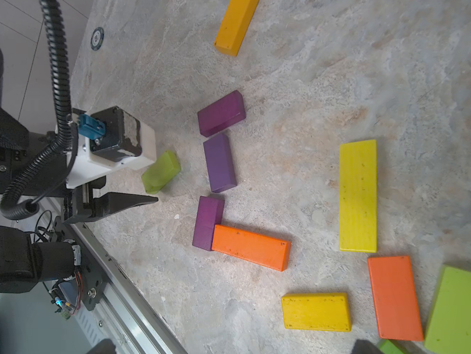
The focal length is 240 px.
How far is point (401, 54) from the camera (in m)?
0.213
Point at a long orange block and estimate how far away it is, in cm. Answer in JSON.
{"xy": [261, 249], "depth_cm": 25.6}
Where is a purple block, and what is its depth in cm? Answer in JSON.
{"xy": [226, 112], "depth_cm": 29.1}
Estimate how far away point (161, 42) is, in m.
0.379
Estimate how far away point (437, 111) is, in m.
0.198
